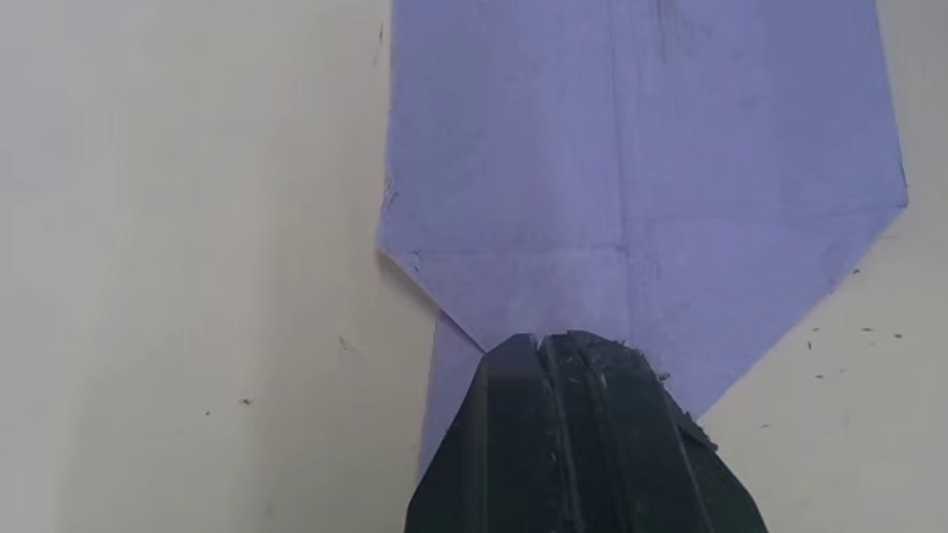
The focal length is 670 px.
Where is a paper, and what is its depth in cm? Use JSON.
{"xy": [645, 148], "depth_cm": 11.1}
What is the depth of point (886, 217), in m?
0.117
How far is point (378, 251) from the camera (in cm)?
10.8
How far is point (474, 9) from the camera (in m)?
0.118
